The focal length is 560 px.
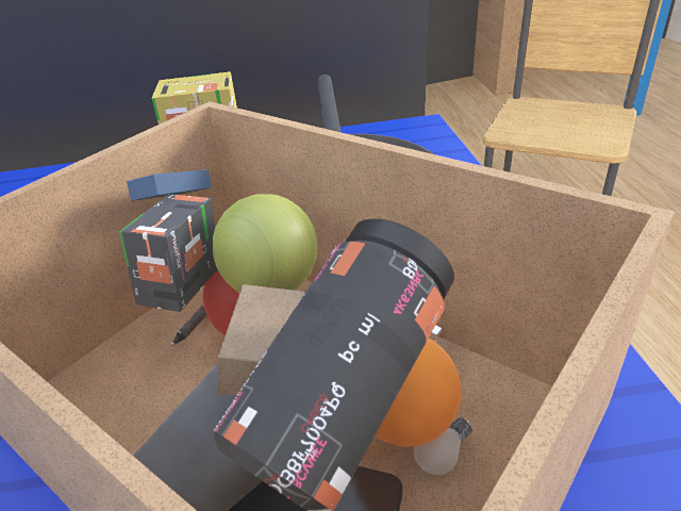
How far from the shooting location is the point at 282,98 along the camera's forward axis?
0.96 metres

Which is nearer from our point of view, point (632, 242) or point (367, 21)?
point (632, 242)

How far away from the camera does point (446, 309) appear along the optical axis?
472 mm

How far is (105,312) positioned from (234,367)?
0.24 meters

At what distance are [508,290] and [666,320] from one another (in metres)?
1.66

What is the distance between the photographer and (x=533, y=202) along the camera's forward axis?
0.37 m

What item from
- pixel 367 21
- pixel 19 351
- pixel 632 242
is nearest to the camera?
pixel 632 242

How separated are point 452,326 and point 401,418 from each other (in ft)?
0.51

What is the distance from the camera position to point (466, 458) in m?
0.40

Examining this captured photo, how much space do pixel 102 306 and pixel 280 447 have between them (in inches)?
12.77

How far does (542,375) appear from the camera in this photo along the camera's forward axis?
446mm

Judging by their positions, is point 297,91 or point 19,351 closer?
point 19,351

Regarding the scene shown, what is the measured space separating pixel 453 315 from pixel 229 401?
0.21 m

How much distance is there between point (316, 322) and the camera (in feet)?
0.87

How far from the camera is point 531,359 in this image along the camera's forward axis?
444 millimetres

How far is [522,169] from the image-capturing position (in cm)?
266.3

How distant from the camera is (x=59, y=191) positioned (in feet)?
1.41

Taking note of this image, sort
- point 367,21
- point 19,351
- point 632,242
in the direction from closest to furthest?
point 632,242 → point 19,351 → point 367,21

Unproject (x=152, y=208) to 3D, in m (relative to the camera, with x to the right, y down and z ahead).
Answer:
(-0.146, -0.037, 0.425)

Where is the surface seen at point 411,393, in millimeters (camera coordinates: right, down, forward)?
(42, 83, 337)

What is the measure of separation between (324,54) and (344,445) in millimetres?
803

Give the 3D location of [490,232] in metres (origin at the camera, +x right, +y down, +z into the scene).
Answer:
(0.107, -0.016, 0.406)
